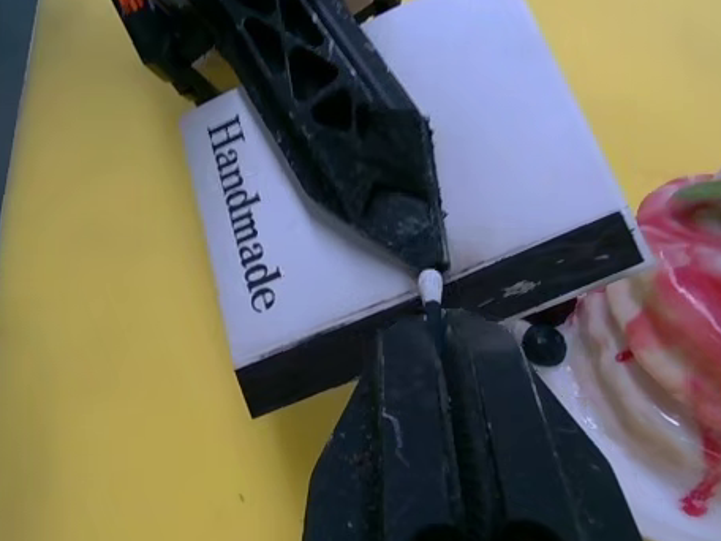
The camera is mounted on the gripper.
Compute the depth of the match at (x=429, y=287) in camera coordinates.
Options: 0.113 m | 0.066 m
0.113 m

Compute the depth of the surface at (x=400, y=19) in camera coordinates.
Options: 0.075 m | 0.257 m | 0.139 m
0.139 m

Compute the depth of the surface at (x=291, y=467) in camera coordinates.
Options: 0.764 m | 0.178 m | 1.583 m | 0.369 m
0.178 m

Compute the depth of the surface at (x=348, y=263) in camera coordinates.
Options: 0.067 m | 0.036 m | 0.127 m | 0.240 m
0.127 m

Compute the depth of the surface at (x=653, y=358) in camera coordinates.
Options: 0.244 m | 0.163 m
0.163 m

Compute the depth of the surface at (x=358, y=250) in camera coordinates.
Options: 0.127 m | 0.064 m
0.127 m

